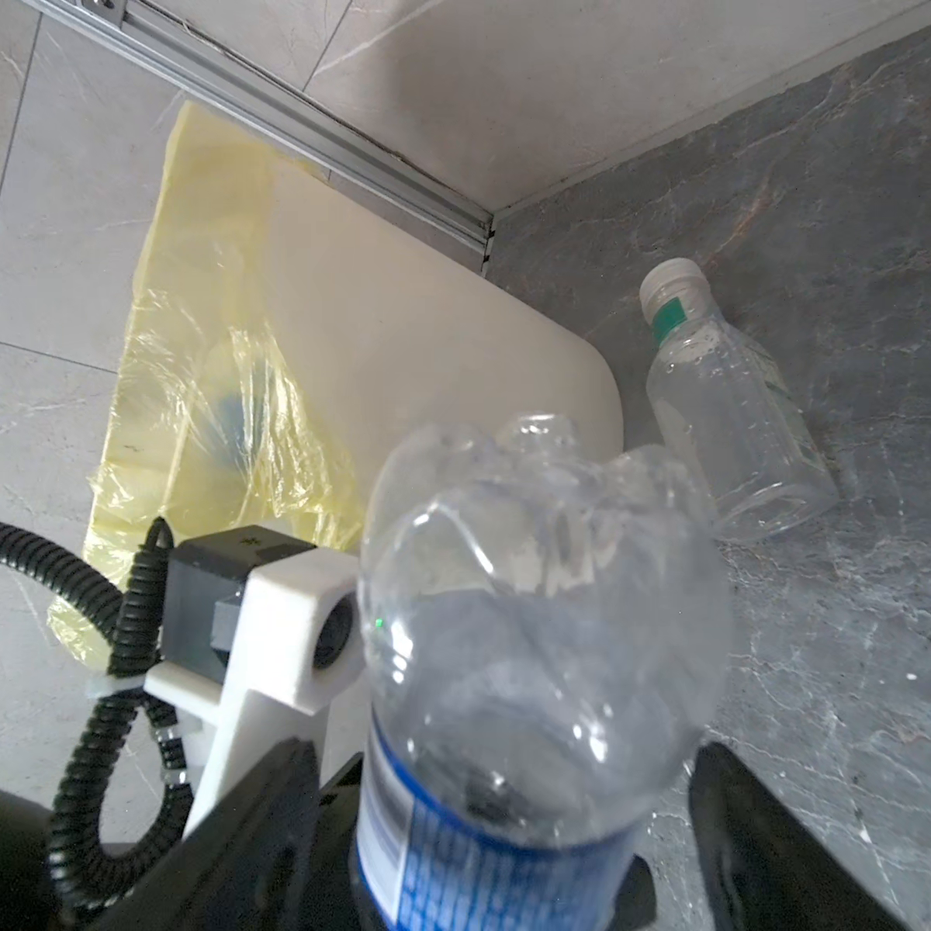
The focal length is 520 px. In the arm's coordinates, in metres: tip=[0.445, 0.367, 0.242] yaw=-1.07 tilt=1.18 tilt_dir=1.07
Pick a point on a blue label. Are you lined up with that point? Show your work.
Blue label: pixel (448, 877)
Where the gripper would land, going straight down: (920, 732)
Gap right in the image: about 0.007 m (measured in the arm's xy plane; from this camera angle, the point appears left of the landing spot)
Gap up in the image: about -0.013 m
Image right, in the arm's axes = (cos(yaw), sin(yaw)) = (cos(-1.07), sin(-1.07)) = (0.480, -0.877)
Image up, in the arm's axes = (-sin(yaw), cos(yaw)) = (0.877, 0.480)
Move = gap right * image right + gap up * image up = 0.007 * (0.480, -0.877) + (-0.013) * (0.877, 0.480) = (-0.008, -0.012) m
New position = tip + move = (0.445, 0.367) + (-0.008, -0.012) = (0.437, 0.355) m
Length of the move = sqrt((-0.008)^2 + (-0.012)^2) = 0.014 m
Lined up (within 0.02 m)? 0.014 < 0.02, so yes
